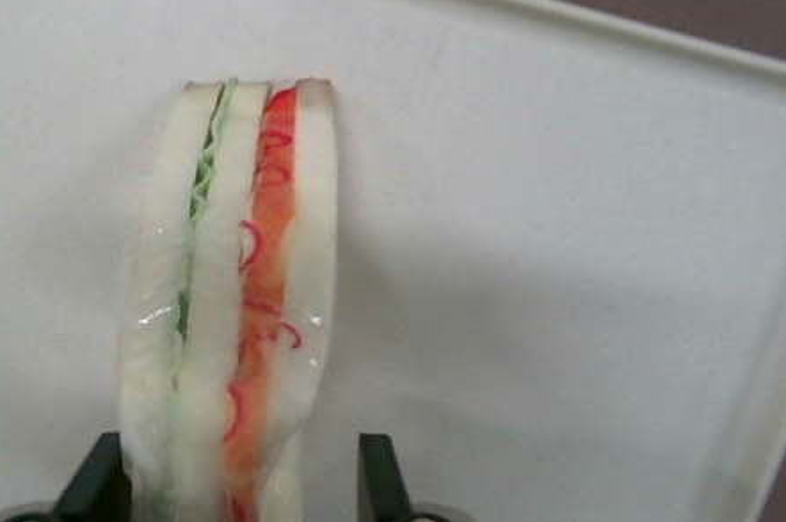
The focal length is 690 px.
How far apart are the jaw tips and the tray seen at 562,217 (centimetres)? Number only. 13.0
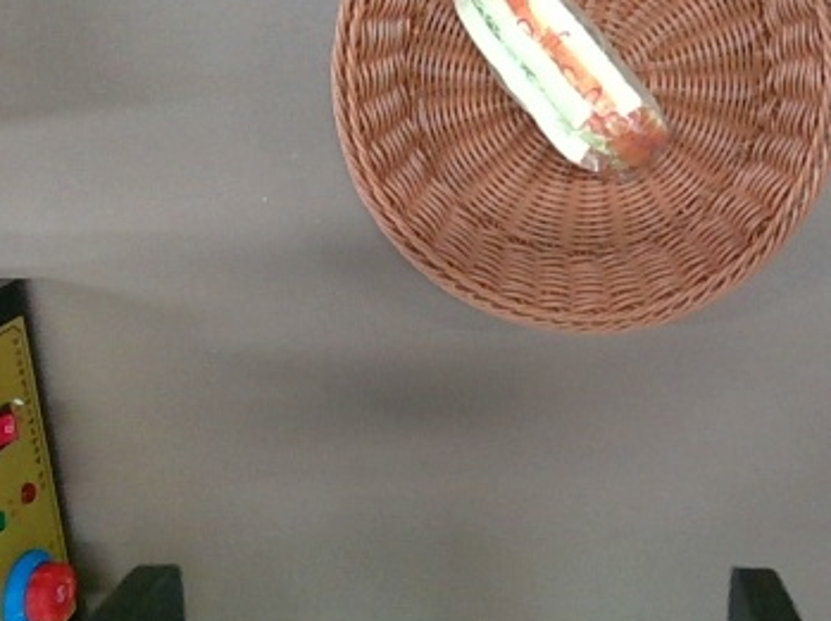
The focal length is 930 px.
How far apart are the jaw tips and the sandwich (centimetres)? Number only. 35.6
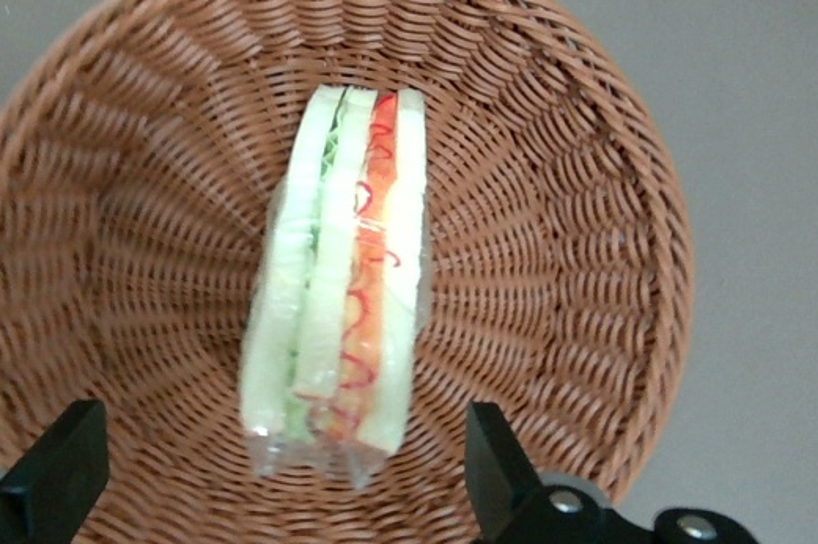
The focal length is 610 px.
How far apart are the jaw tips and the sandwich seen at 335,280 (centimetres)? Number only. 4.6
